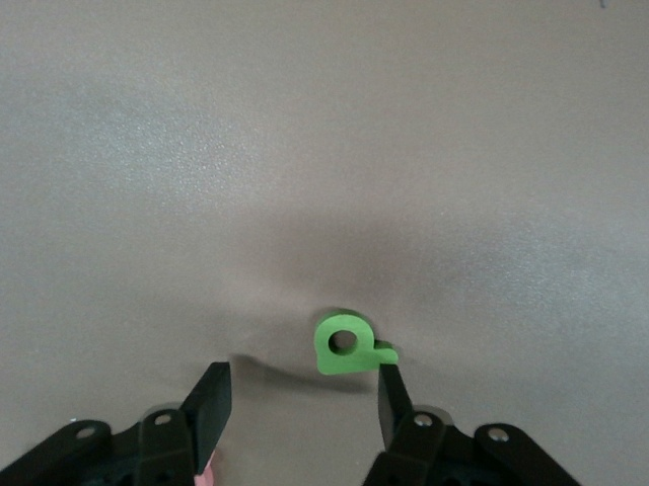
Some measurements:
**Question:** Work out how far the point at (63, 105) is from the camera's viewpoint.
(A) 12.1 inches
(B) 6.1 inches
**Answer:** B

**Question:** Work out how far the point at (248, 296) is from the camera's viewpoint.
(A) 13.7 inches
(B) 9.4 inches
(C) 6.4 inches
(D) 20.1 inches
**Answer:** C

**Question:** Work out how far the point at (373, 423) is from the camera's viewpoint.
(A) 27.9 inches
(B) 13.6 inches
(C) 6.7 inches
**Answer:** C

**Question:** Work out how far the point at (546, 85) is from the camera's viewpoint.
(A) 0.9 inches
(B) 1.7 inches
(C) 3.2 inches
(D) 6.1 inches
**Answer:** D

**Question:** Work out how far the point at (215, 349) is from the camera's viewpoint.
(A) 12.2 inches
(B) 6.5 inches
**Answer:** B

**Question:** Work out how far the point at (488, 355) is from the camera's viewpoint.
(A) 6.6 inches
(B) 2.6 inches
(C) 4.1 inches
(D) 10.4 inches
**Answer:** A

**Question:** At what distance from the camera does the point at (437, 295) appear?
(A) 6.4 inches
(B) 1.9 inches
(C) 4.3 inches
(D) 2.9 inches
**Answer:** A

**Question:** Distance of the point at (546, 85) relative to the point at (373, 423)?
(A) 6.2 inches
(B) 9.4 inches
(C) 4.1 inches
**Answer:** A

